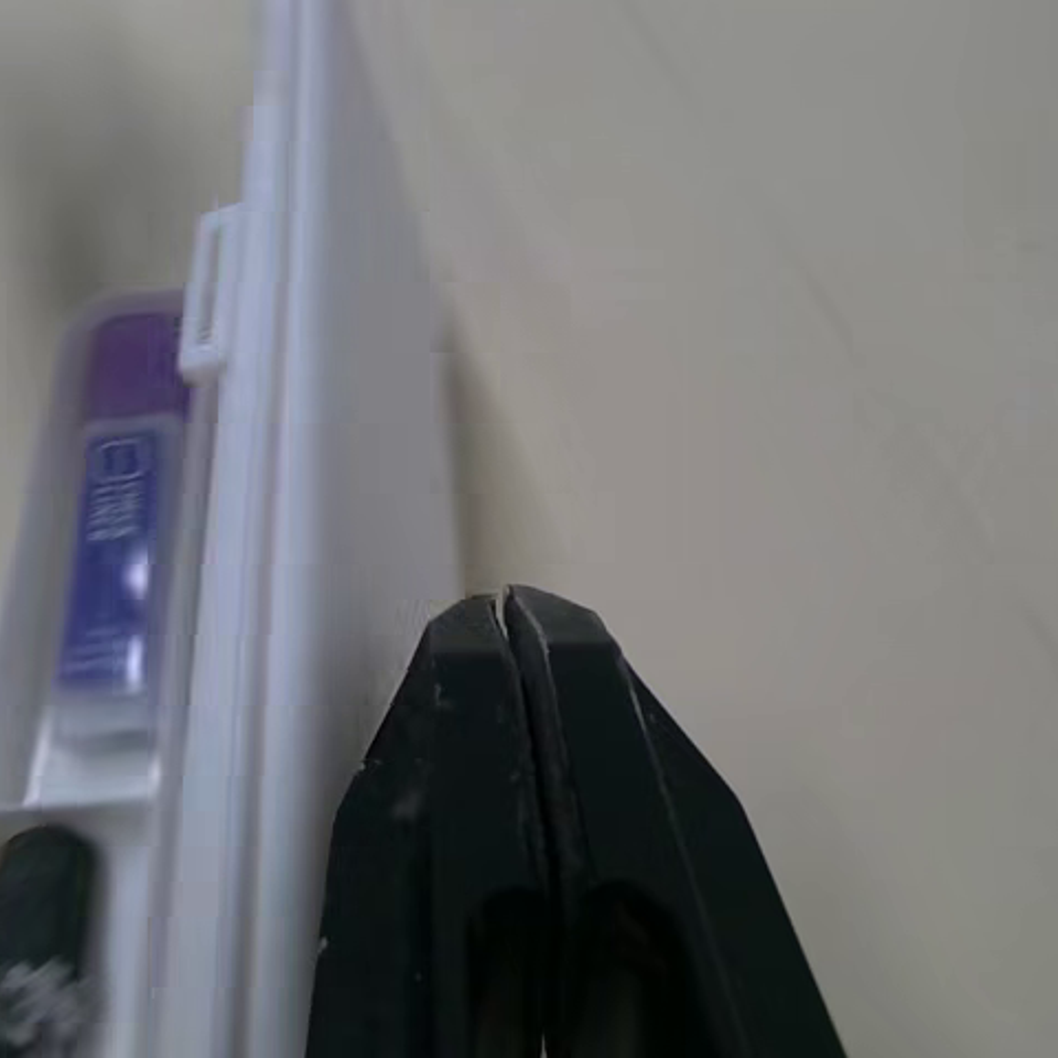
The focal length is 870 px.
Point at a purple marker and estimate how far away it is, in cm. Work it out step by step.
Location: (100, 666)
Edges: (77, 520), (174, 530)
Size in pixels = √((174 − 77)² + (530 − 520)²) = 98 px
Actual size ≈ 2.1 cm
Distance = focal length × actual size ÷ size in pixels = 870 × 2.1 ÷ 98 = 18.6 cm
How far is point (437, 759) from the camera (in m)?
0.066
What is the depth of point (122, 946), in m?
0.161
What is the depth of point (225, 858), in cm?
6.8
